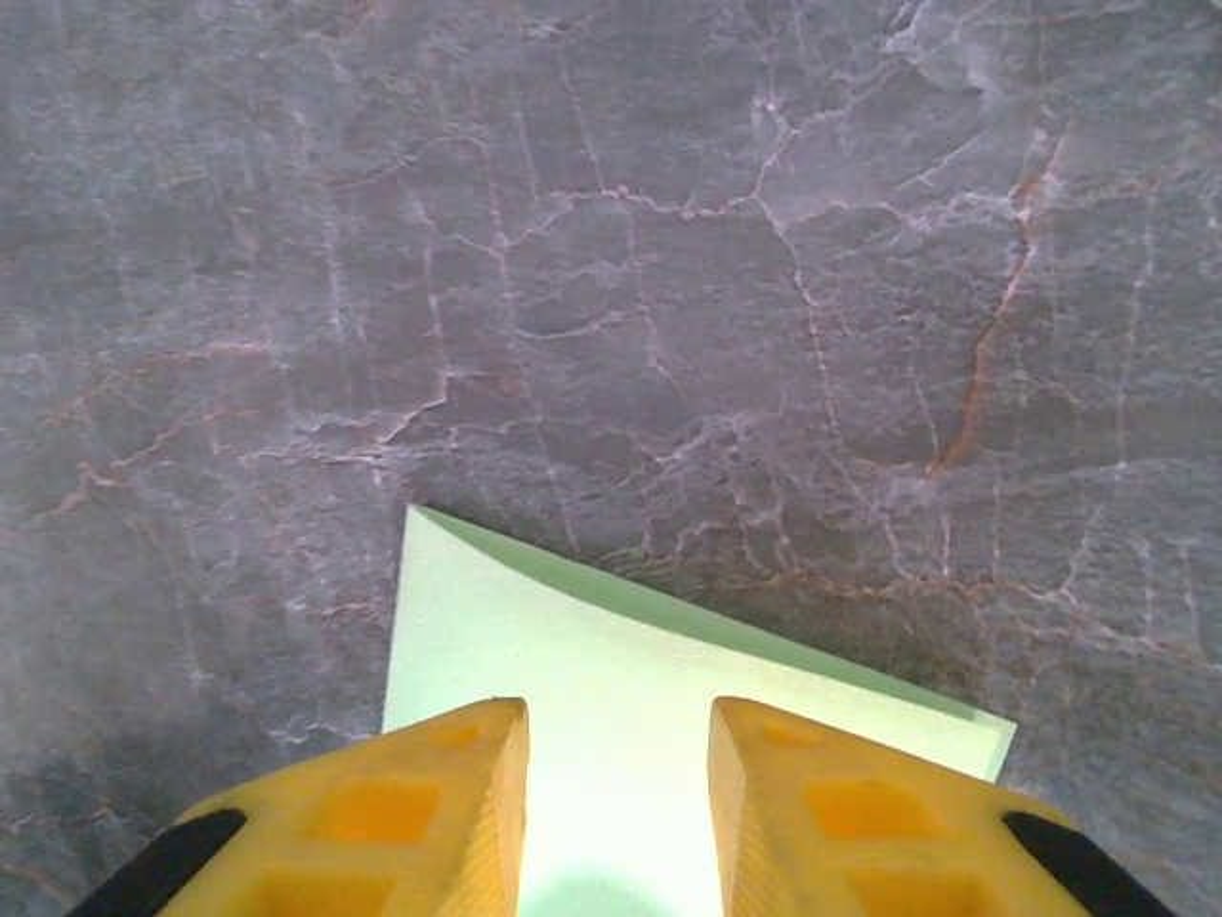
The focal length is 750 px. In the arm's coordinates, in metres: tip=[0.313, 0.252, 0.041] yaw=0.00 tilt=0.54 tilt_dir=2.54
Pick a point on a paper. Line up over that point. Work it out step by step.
Paper: at (617, 663)
Going straight down, the gripper lands at: (686, 663)
Error right in the picture ≈ -0.011 m
Error up in the picture ≈ -0.002 m
Picture right, in the arm's axes = (cos(yaw), sin(yaw)) = (cos(0.00), sin(0.00)) = (1.000, 0.000)
Picture up, in the arm's axes = (-sin(yaw), cos(yaw)) = (0.000, 1.000)
Move = error right × picture right + error up × picture up = -0.011 × (1.000, 0.000) + (-0.002) × (0.000, 1.000) = (-0.011, -0.002) m
Goal = tip + move = (0.313, 0.252) + (-0.011, -0.002) = (0.302, 0.250) m
Length of the move = √((-0.011)² + (-0.002)²) = 0.011 m
Already lined up (within 0.02 m)? 0.011 < 0.02, so yes
